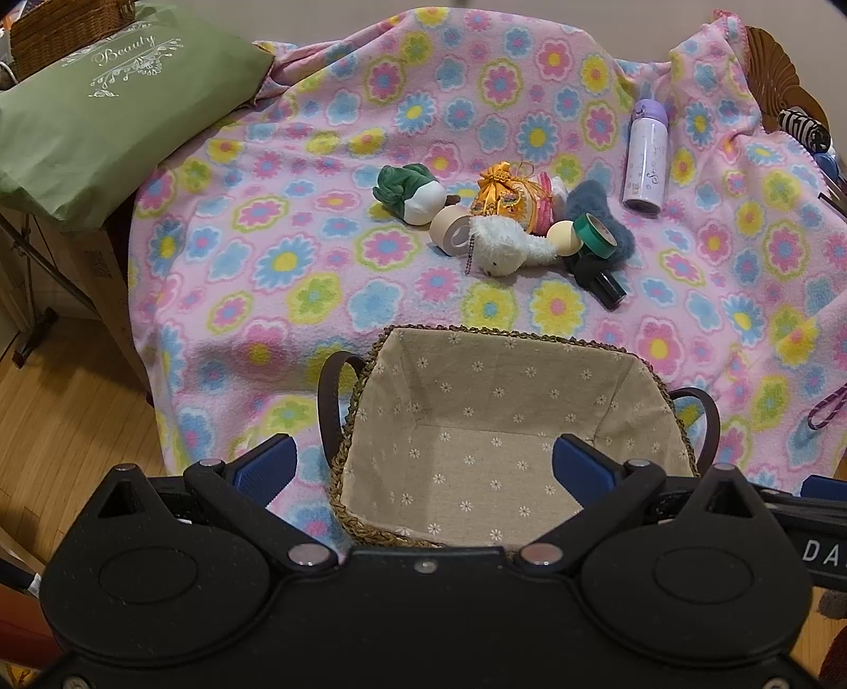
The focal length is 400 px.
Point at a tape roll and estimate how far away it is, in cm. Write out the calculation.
Location: (451, 223)
Edge pixels: (448, 254), (451, 205)
Apparent size = √((451 − 448)² + (254 − 205)²) = 49 px
Actual size ≈ 5.0 cm
Depth = focal length × actual size ÷ apparent size = 400 × 5.0 ÷ 49 = 40.8 cm
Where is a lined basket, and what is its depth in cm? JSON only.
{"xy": [442, 450], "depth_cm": 33.6}
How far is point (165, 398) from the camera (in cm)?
35.6
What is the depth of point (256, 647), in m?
0.038
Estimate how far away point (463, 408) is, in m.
0.352
